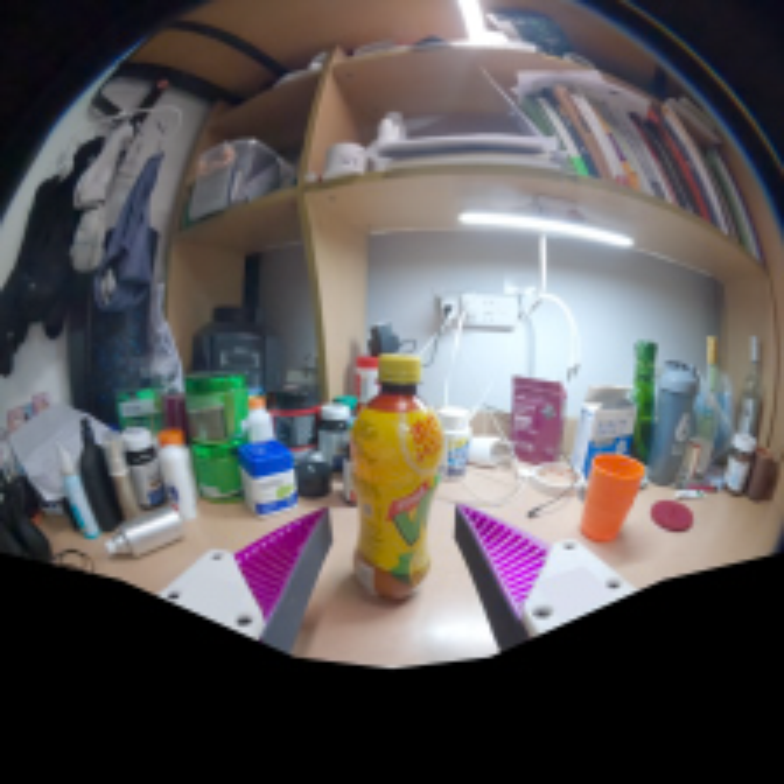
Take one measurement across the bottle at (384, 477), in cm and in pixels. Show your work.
True size ≈ 5.7 cm
Edge pixels: (355, 477), (439, 477)
Size in pixels = 439 − 355 = 84 px
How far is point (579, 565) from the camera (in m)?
0.073
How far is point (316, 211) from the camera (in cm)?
42.9
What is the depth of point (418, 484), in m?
0.194
